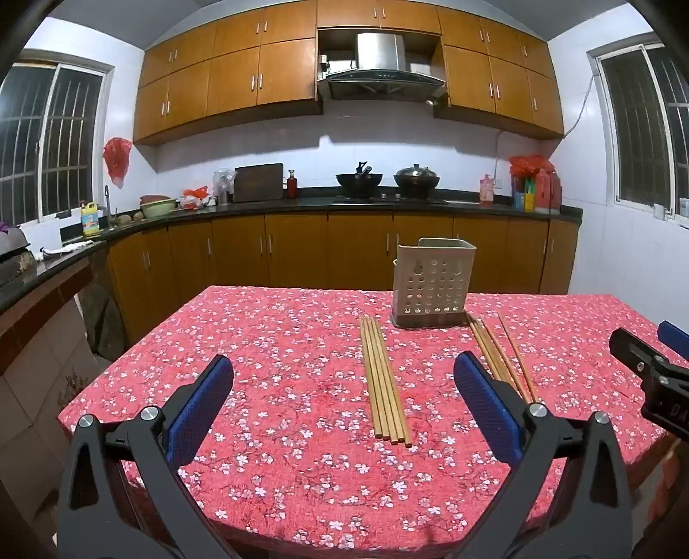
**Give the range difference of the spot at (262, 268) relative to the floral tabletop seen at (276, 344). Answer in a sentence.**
The spot at (262, 268) sits deeper in the scene than the floral tabletop seen at (276, 344), by 1.23 m.

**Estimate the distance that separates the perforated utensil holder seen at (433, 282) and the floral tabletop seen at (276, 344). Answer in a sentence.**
A straight line from the perforated utensil holder seen at (433, 282) to the floral tabletop seen at (276, 344) would be 0.27 m long.

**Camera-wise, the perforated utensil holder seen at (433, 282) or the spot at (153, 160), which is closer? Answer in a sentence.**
In this photo, of the perforated utensil holder seen at (433, 282) and the spot at (153, 160), the one closer to the camera is the perforated utensil holder seen at (433, 282).

